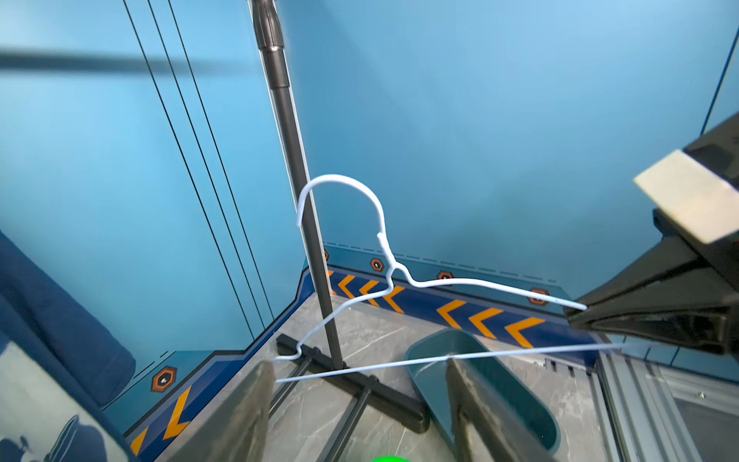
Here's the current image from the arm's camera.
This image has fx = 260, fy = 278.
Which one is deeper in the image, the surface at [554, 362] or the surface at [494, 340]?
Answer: the surface at [494, 340]
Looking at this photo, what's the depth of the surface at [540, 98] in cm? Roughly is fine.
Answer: 44 cm
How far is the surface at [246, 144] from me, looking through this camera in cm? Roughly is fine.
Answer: 62 cm
